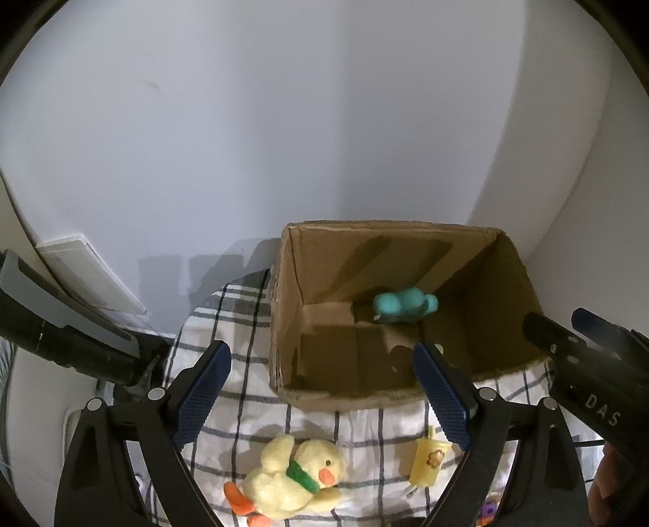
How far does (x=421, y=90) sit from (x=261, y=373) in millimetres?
364

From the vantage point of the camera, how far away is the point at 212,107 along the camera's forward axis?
179 mm

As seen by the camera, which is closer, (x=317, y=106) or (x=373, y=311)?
(x=317, y=106)

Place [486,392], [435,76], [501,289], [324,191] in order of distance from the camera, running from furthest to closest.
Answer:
[324,191] → [501,289] → [435,76] → [486,392]

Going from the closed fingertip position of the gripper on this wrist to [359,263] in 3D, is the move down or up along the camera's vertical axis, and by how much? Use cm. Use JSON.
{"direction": "up", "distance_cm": 5.1}

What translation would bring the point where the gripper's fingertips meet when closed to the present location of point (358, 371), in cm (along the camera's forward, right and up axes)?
(15.7, 3.9, -7.8)

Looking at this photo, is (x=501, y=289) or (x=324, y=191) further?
(x=324, y=191)

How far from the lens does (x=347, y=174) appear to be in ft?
0.868

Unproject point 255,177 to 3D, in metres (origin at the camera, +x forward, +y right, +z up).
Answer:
(0.255, -0.078, 0.112)

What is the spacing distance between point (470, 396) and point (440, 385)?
0.016 m

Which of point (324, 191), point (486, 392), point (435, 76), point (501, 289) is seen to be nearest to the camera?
point (486, 392)

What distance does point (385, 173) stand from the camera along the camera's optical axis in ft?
0.860

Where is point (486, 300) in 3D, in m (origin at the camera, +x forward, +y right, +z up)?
(0.253, 0.190, -0.026)

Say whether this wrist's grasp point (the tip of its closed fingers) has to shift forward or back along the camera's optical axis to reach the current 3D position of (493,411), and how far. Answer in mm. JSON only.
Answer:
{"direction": "back", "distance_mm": 69}

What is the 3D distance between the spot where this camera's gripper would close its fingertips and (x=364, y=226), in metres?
0.130

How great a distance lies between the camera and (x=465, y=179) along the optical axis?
26.0 cm

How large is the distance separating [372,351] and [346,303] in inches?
2.95

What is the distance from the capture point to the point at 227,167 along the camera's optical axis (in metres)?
0.238

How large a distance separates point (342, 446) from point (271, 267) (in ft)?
0.906

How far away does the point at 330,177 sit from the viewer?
26.7 centimetres

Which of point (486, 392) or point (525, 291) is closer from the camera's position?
point (486, 392)

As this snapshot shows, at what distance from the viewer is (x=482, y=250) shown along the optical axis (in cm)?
24.0

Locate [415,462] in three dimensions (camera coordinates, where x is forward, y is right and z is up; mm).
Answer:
(208, 99, -203)

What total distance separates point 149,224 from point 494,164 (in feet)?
1.549

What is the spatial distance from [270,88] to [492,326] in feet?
1.107

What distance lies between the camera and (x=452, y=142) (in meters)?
0.224

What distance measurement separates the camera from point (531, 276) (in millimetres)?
346
